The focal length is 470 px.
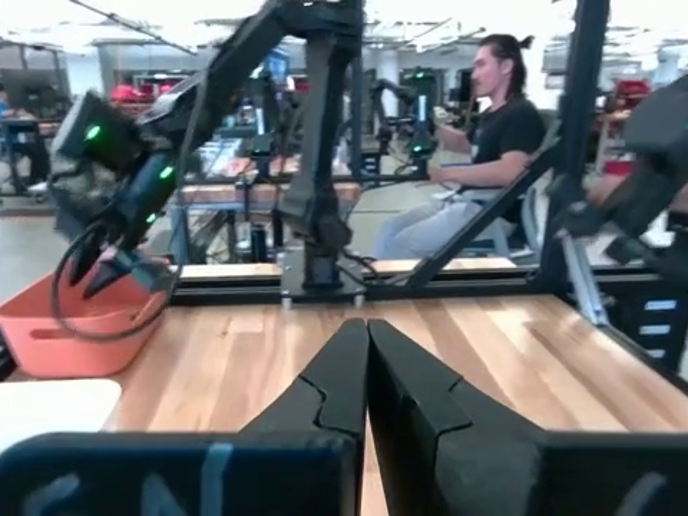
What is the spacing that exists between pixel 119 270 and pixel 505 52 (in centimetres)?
179.9

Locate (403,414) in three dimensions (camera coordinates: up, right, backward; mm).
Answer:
(-24, 9, -72)

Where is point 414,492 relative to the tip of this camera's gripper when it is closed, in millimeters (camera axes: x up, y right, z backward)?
(-14, 4, 42)

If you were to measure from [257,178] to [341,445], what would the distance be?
68.66 inches

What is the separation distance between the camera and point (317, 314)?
26.29 inches

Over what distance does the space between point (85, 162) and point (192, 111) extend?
0.428 feet

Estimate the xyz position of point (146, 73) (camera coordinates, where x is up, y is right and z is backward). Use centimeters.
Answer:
(185.1, -198.3, -459.3)

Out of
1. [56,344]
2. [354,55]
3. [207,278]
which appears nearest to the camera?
[56,344]

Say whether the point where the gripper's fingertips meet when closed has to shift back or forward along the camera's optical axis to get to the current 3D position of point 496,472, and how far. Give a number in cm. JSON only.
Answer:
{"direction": "back", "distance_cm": 6.6}

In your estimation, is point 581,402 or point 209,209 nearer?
point 581,402

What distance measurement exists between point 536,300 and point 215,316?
0.479 m

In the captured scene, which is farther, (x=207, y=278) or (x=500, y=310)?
(x=207, y=278)

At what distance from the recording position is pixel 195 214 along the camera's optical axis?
1759 millimetres

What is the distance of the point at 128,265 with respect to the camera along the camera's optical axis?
54.9cm

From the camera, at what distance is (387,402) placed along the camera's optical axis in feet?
0.266

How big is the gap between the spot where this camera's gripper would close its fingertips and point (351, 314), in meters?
0.560

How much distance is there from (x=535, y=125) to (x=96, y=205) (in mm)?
1734

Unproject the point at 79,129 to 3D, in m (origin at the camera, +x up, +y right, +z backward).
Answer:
(0.136, -0.281, -0.482)

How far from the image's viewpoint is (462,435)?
5.7cm

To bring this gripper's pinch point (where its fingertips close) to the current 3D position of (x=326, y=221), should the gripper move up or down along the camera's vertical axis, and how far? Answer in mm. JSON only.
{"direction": "up", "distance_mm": 73}

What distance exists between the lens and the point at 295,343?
1.934ft

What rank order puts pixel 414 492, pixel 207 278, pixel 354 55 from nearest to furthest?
pixel 414 492 → pixel 354 55 → pixel 207 278

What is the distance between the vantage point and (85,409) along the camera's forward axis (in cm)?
35.0

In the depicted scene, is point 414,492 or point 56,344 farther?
point 56,344

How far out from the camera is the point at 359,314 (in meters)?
0.667

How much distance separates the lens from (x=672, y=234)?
780mm

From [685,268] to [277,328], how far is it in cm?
64.8
